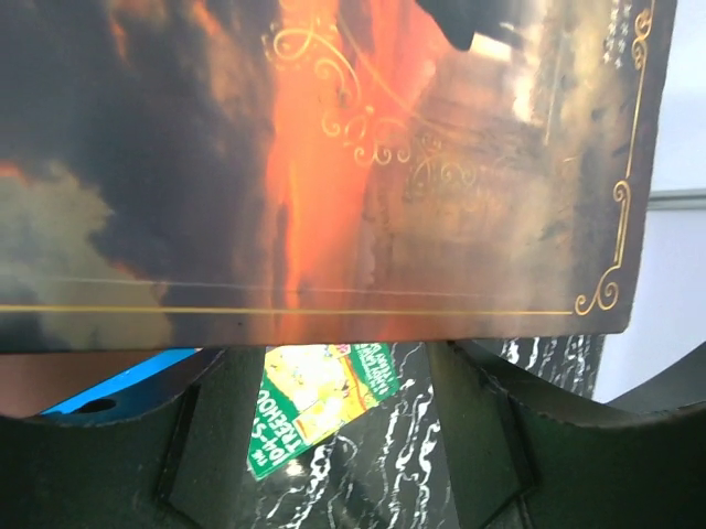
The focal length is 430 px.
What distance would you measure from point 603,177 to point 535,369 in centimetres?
68.1

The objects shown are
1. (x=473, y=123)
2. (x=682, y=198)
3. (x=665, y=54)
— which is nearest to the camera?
(x=473, y=123)

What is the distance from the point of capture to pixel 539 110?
96 millimetres

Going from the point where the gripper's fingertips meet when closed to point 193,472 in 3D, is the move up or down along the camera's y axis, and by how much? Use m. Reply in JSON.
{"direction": "down", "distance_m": 0.019}

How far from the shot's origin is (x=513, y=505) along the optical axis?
0.073 metres

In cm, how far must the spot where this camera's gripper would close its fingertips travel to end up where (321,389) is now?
35.3

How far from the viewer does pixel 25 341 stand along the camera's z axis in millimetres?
64

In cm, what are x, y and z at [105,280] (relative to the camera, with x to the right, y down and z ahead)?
(-3.9, 0.2, 6.7)

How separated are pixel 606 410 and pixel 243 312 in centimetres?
6.3

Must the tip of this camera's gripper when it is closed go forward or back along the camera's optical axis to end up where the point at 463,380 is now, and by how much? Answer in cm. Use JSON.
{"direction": "back", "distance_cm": 4.7}

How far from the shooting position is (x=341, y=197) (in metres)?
0.081

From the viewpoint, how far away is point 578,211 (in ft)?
0.350

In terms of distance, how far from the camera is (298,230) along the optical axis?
0.258ft

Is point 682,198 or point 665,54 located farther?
point 682,198

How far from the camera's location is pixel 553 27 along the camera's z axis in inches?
3.70

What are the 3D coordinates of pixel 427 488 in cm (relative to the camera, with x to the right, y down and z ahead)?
(10.5, 31.7, 61.4)

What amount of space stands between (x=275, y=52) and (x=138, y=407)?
0.209 ft

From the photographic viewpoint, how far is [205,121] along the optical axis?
2.76 inches

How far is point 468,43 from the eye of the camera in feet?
0.283

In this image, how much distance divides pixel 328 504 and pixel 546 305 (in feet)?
1.690

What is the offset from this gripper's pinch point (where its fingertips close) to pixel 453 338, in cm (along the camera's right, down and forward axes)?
(2.4, -0.4, -5.3)

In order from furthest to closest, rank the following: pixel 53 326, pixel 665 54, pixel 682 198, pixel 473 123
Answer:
1. pixel 682 198
2. pixel 665 54
3. pixel 473 123
4. pixel 53 326

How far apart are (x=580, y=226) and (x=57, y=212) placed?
111mm

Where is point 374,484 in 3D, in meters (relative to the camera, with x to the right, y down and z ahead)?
(0.026, 0.285, 0.563)

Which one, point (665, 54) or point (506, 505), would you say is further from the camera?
point (665, 54)

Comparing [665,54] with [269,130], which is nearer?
[269,130]

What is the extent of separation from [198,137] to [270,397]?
1.363 feet
